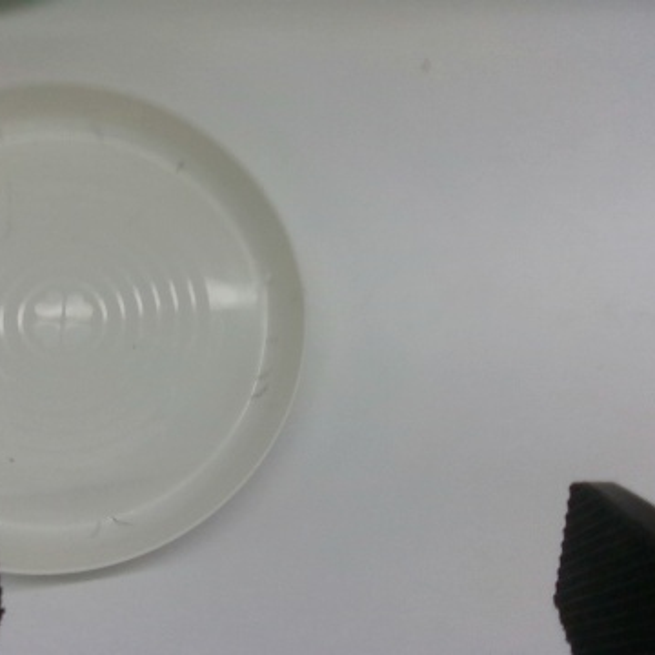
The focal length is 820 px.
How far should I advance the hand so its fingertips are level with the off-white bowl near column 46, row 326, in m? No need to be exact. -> about 0.19 m
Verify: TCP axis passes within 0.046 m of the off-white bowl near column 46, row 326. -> no
